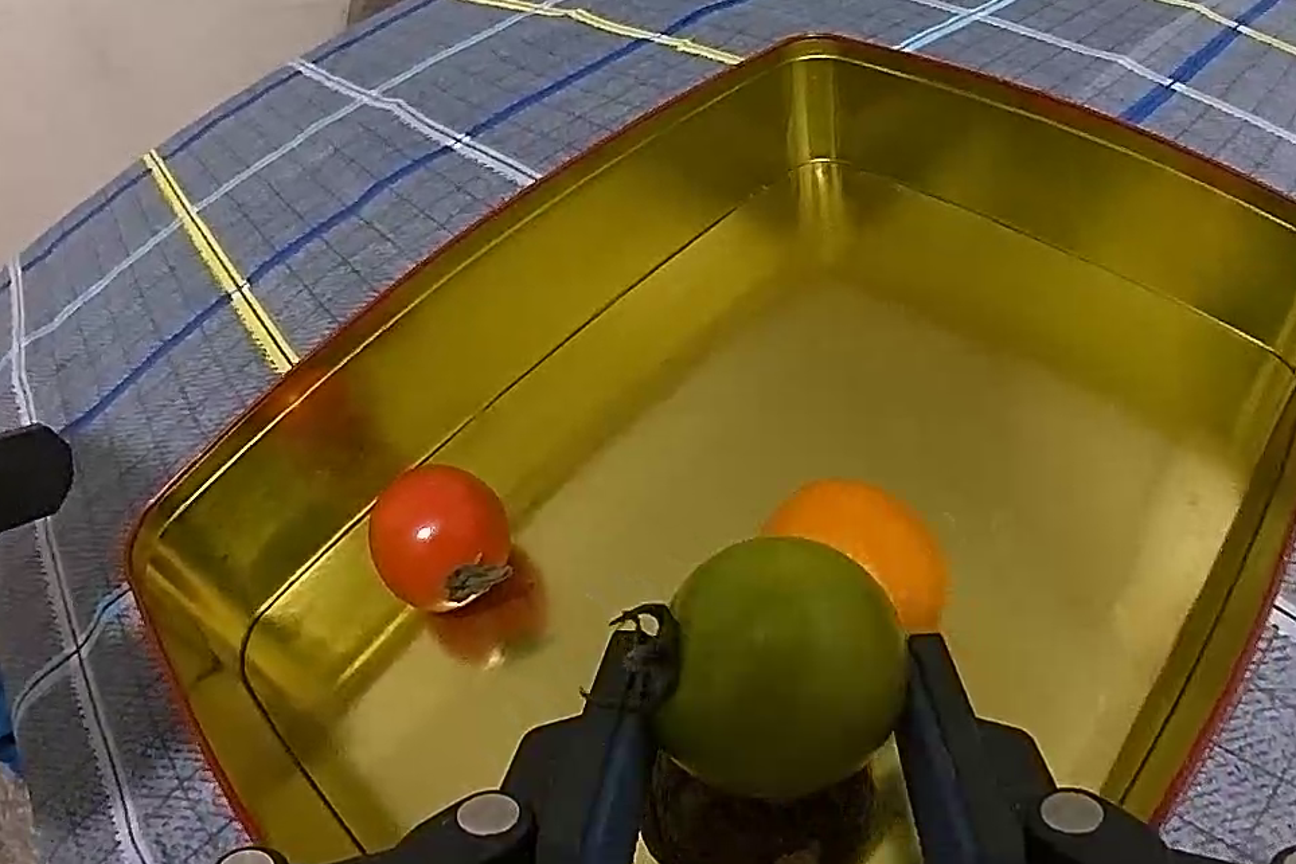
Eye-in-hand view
[request] If I poke the right side of the small red tomato located at [437, 530], as seen in the image, does it move closer to the green tomato located at [788, 694]? Answer in JSON.
[reply] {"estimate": "no"}
[request] Should the photographer's focus distance for the green tomato located at [788, 694] be set farther or nearer compared with that for the small red tomato located at [437, 530]? Answer in JSON.
[reply] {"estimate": "nearer"}
[request] Flicking between left and right images of a stereo camera here, which would appear to jump less: the small red tomato located at [437, 530] or the green tomato located at [788, 694]? Answer in JSON.
[reply] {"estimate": "the small red tomato"}
[request] If the image centre were the origin and the x-axis pointed right, would the small red tomato located at [437, 530]'s x value be negative or positive? Answer in JSON.
[reply] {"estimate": "negative"}
